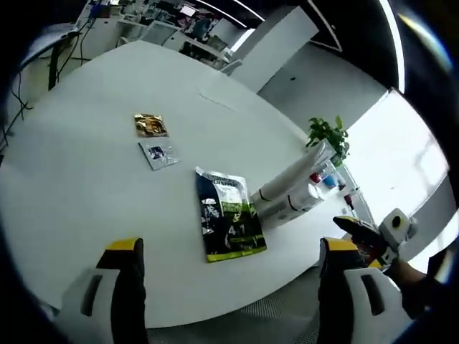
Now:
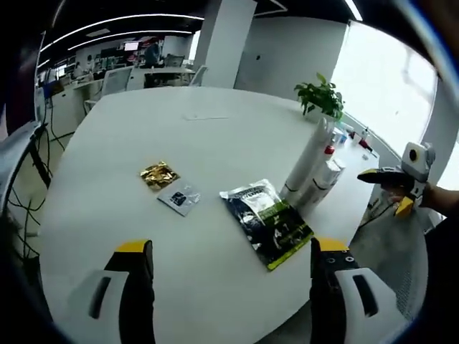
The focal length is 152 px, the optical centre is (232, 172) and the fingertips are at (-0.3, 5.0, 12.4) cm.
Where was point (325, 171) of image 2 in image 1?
[304, 194]
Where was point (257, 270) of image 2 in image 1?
[197, 256]
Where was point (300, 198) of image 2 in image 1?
[268, 210]
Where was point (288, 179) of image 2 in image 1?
[264, 187]
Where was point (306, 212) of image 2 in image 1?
[267, 225]
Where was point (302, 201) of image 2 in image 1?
[268, 212]
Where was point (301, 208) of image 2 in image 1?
[264, 220]
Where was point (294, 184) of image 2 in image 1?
[268, 194]
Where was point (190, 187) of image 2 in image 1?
[173, 149]
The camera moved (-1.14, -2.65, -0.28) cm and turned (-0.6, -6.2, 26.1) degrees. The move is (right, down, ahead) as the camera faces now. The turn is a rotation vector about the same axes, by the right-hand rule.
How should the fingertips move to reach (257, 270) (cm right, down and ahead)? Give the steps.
Match in image 1: (197, 256)
Lens distortion: too large to triangulate
Depth ≈ 18.2 cm
Right of the camera ≈ 3.5 cm
Down from the camera ≈ 14.1 cm
From the fingertips = (right, down, depth) - fingertips = (3.5, 14.1, 18.2) - (-0.3, 5.0, 12.4) = (3.8, 9.1, 5.8) cm
If I closed now, would that point be between the fingertips? no
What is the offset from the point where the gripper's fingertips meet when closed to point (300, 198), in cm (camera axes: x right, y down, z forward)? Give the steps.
Match in image 1: (268, 210)
Lens distortion: too large to triangulate
Depth ≈ 26.2 cm
Right of the camera ≈ 12.9 cm
Down from the camera ≈ 5.0 cm
From the fingertips = (right, down, depth) - fingertips = (12.9, 5.0, 26.2) - (-0.3, 5.0, 12.4) = (13.2, 0.0, 13.8) cm
If I closed now, would that point be between the fingertips? no
